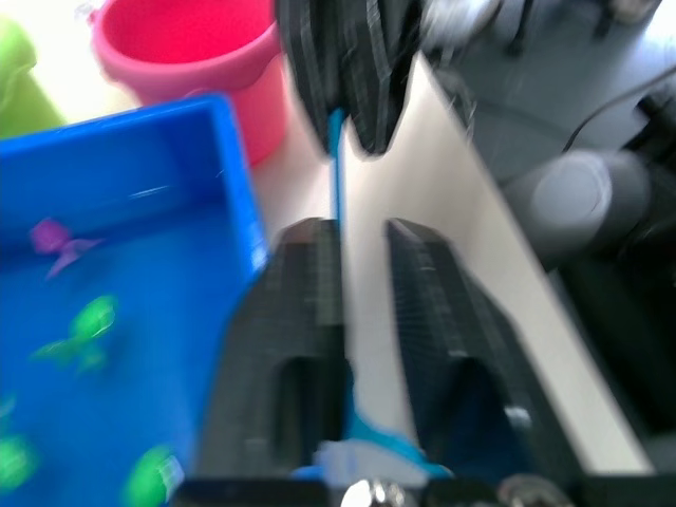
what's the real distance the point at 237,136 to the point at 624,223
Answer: Roughly 31.8 centimetres
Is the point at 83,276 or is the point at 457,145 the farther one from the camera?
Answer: The point at 457,145
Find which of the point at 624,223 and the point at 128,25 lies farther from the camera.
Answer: The point at 624,223
